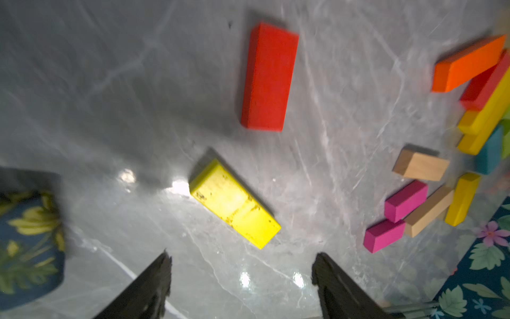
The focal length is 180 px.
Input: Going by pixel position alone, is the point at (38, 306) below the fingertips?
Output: Yes.
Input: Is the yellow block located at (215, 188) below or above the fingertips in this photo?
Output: In the photo, the yellow block located at (215, 188) is above the fingertips.
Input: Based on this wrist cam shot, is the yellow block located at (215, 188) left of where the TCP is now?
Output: Yes
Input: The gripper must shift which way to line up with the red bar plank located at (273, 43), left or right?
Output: Right, judging by the image.
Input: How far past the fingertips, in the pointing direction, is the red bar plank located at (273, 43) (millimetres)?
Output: The red bar plank located at (273, 43) is 66 millimetres ahead.
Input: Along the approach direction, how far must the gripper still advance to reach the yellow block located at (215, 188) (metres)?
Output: 0.045 metres along the approach axis.
